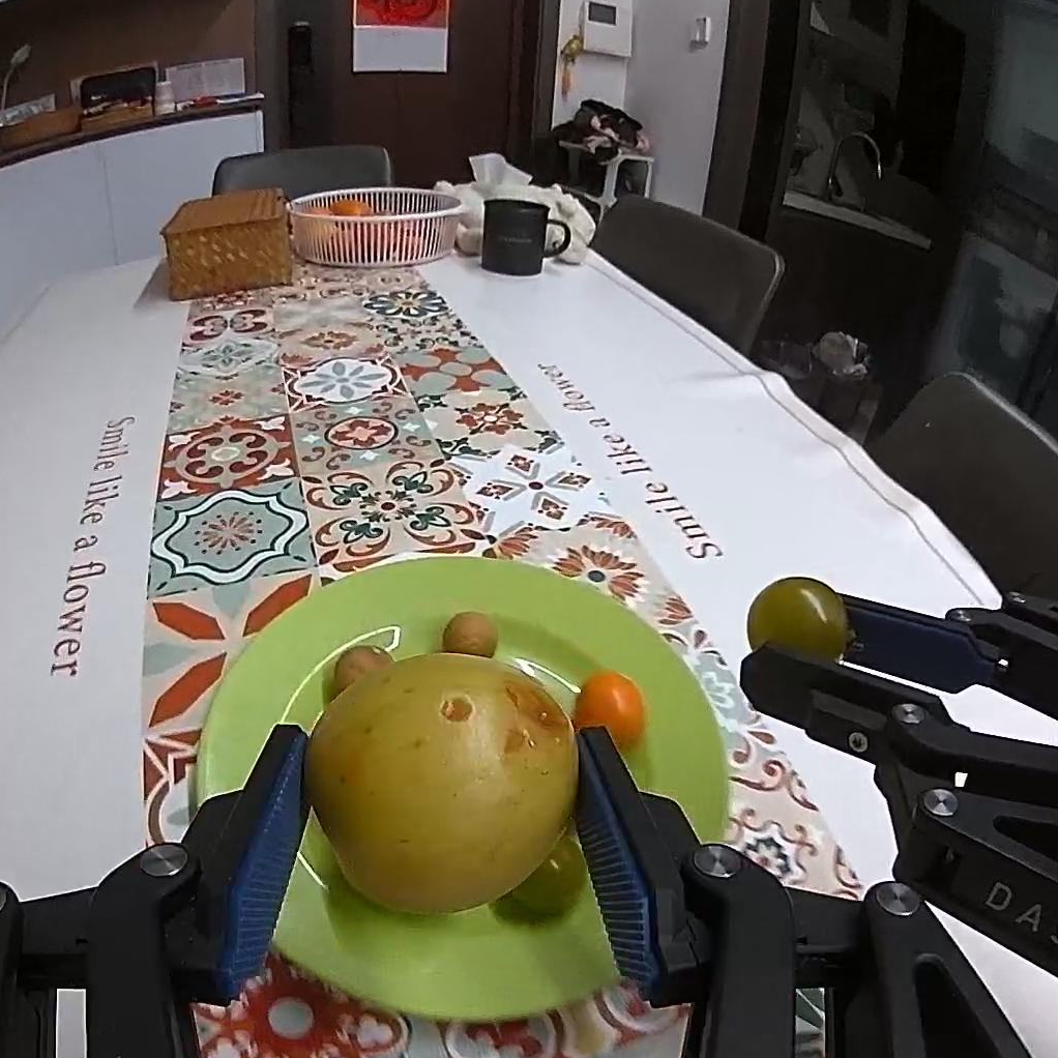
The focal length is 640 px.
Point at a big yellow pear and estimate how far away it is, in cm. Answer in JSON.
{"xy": [443, 769], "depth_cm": 9.3}
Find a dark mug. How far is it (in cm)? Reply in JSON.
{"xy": [518, 227], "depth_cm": 72.5}
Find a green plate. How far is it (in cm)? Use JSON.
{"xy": [466, 965], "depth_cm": 18.7}
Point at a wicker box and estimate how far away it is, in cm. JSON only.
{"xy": [230, 241], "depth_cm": 66.2}
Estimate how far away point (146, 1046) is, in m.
0.044
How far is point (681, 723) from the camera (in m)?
0.258
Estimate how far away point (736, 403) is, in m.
0.528
